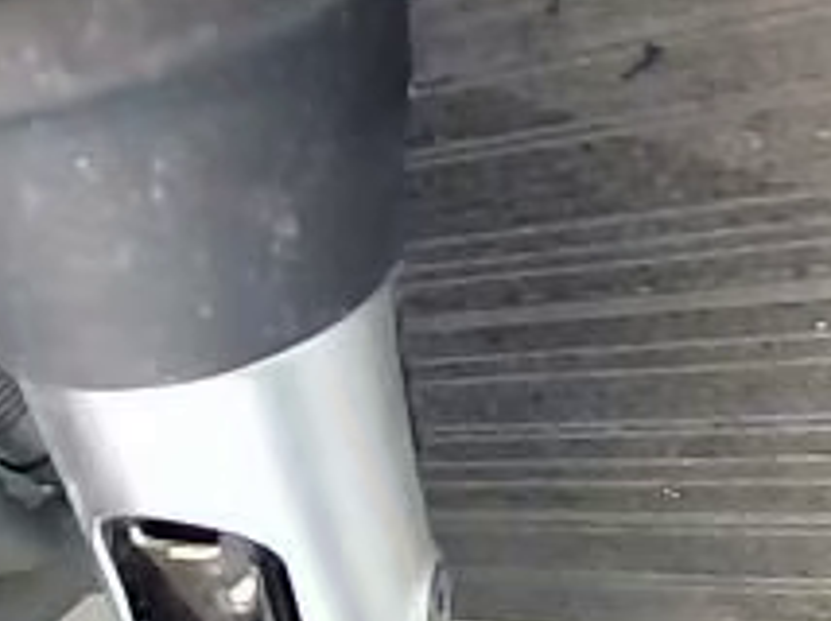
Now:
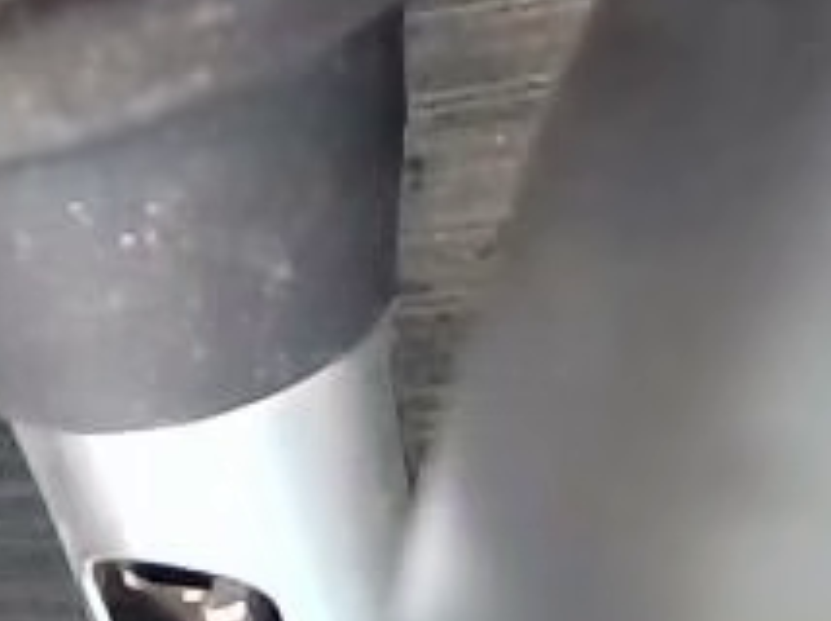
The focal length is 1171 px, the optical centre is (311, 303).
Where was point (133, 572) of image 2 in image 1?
on the gripper
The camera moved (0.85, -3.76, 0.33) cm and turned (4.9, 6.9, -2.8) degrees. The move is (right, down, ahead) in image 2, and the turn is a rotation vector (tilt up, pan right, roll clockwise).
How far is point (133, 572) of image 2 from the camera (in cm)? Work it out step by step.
Same point in image 1: it moves with the camera, so can't triangulate
Depth ≈ 5.4 cm
